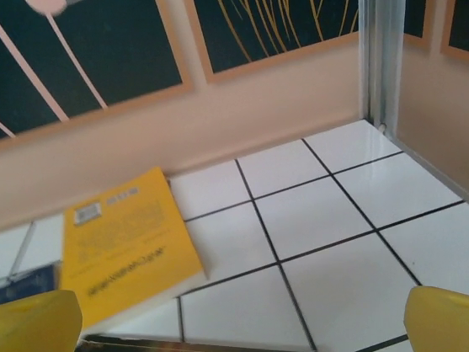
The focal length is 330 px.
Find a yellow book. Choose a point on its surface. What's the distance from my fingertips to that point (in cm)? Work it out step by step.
Where the fingertips would meet: at (242, 306), depth ≈ 9.3 cm
Yellow book: at (130, 259), depth ≈ 34.7 cm
Ahead = object depth − fingertip depth = 34.7 − 9.3 = 25.4 cm
Right of the fingertips ≈ -11.0 cm
Down from the fingertips ≈ 4.5 cm
Total distance = √(ahead² + right² + down²) = √(25.4² + (-11.0)² + 4.5²) = 28.0 cm
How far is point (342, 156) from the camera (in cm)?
42.7
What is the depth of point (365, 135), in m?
0.452
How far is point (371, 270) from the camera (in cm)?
29.0
